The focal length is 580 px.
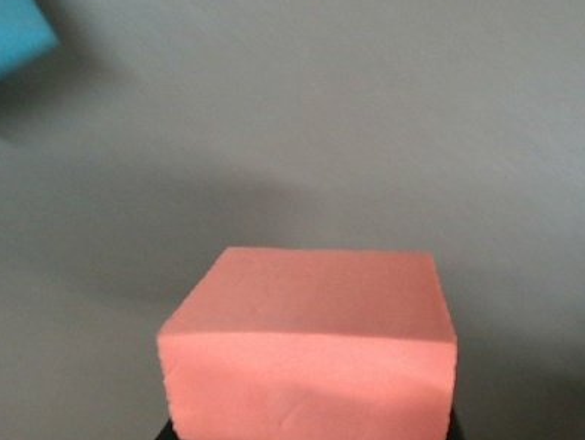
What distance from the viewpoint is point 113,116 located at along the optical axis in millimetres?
258

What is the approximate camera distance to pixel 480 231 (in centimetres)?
26.0

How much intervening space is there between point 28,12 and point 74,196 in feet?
0.254

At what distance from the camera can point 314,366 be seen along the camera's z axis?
0.117 metres

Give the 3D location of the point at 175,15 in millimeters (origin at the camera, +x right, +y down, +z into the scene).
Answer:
(-48, -86, 248)

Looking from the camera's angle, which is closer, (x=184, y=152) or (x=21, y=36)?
(x=21, y=36)

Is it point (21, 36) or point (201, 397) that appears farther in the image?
point (21, 36)

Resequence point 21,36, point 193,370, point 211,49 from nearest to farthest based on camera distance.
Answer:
point 193,370 < point 21,36 < point 211,49

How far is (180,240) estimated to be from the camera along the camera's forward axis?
26.9 centimetres

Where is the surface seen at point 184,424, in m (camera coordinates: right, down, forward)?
(-0.023, 0.044, 0.127)

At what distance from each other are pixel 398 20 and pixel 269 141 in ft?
0.251

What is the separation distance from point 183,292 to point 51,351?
70 millimetres

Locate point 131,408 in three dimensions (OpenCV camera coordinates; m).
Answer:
(-0.078, 0.091, 0.289)

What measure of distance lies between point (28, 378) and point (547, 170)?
26.3 cm

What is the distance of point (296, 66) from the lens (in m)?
0.249

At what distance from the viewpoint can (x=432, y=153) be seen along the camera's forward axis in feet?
0.831

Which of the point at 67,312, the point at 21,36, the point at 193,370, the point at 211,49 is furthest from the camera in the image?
the point at 67,312

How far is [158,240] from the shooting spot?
26.9 centimetres

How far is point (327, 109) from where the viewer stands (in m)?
0.252

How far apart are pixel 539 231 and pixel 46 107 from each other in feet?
0.744

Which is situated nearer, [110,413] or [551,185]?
[551,185]

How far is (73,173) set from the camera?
26.5cm

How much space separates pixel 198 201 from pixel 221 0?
87 millimetres
